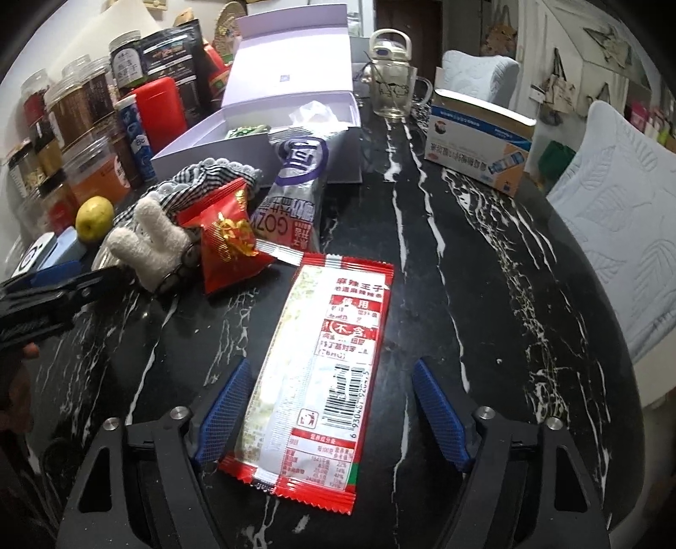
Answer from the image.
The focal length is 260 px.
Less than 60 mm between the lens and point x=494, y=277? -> No
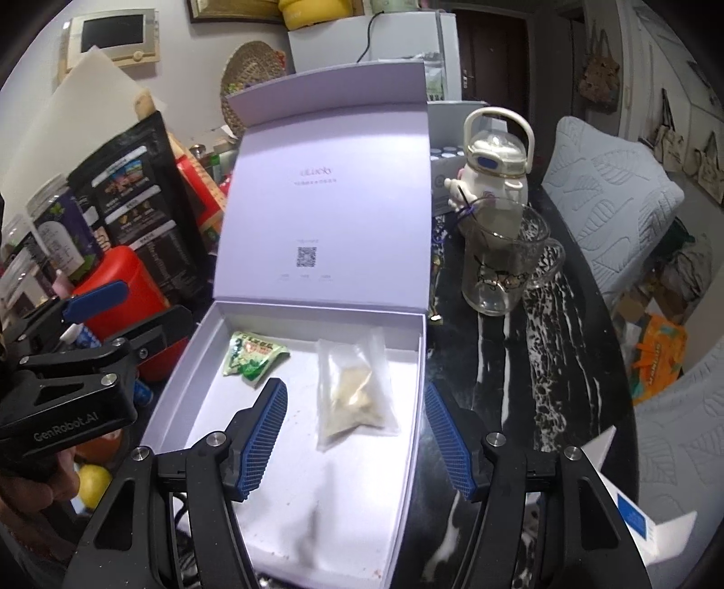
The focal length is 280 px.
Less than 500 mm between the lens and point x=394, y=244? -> Yes
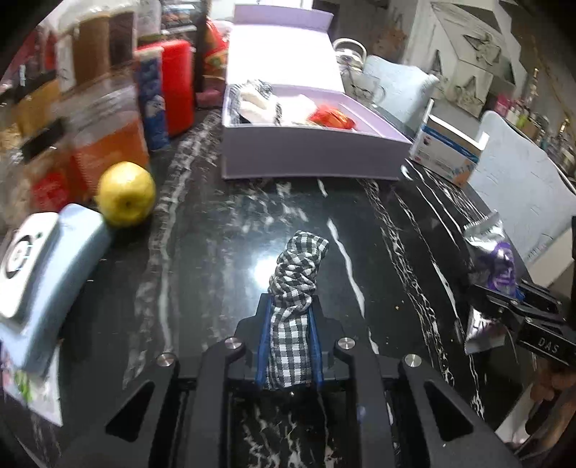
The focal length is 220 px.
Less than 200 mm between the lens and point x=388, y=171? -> No
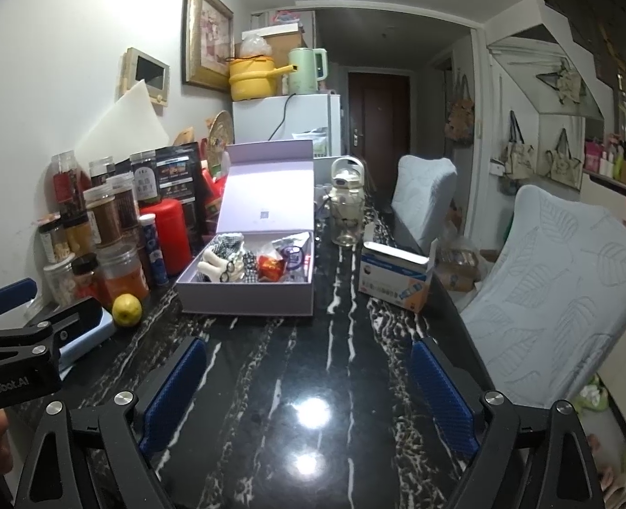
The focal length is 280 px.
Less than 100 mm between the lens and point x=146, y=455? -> Yes
